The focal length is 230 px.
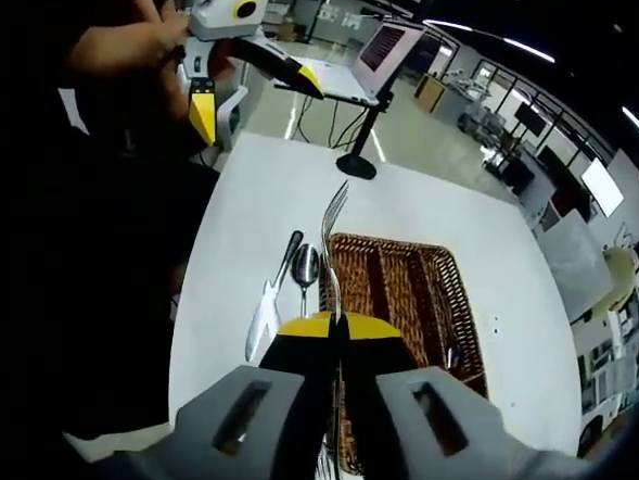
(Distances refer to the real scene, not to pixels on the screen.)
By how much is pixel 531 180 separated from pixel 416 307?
452.6 centimetres

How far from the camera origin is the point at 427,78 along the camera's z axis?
151.24 inches

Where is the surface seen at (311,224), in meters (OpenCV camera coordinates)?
(-0.014, -0.029, 0.415)

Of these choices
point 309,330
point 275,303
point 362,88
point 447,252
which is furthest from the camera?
point 362,88

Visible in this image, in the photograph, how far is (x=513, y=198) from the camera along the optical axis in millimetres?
3072

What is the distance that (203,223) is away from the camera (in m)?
0.352

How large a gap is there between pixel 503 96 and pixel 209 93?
21.553 ft

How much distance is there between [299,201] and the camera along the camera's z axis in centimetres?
44.0

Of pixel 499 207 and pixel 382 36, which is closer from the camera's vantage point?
pixel 382 36

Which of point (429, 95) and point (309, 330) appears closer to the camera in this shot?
point (309, 330)

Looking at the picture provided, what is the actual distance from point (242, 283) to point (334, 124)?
2.594 metres

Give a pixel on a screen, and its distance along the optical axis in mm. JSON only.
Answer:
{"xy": [378, 54], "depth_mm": 491}

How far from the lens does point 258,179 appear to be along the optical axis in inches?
17.42

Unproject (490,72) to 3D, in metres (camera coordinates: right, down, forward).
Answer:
(4.415, -4.222, 3.446)

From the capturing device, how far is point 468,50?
135.22 inches

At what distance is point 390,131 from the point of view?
9.212 ft

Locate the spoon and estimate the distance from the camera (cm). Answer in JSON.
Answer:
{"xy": [304, 266], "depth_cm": 33.6}

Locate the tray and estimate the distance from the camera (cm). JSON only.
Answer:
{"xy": [414, 299], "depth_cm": 36.7}

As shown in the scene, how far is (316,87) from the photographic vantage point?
23.6 centimetres

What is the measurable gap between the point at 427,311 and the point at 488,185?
3.754m
